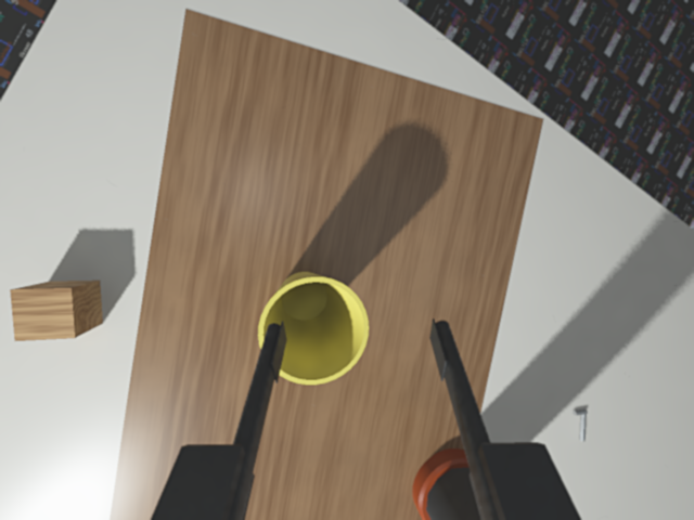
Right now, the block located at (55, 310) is 26 centimeters from the gripper tips.
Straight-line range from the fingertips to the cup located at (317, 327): 18 centimeters.
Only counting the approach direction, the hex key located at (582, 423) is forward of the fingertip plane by 13 centimeters.
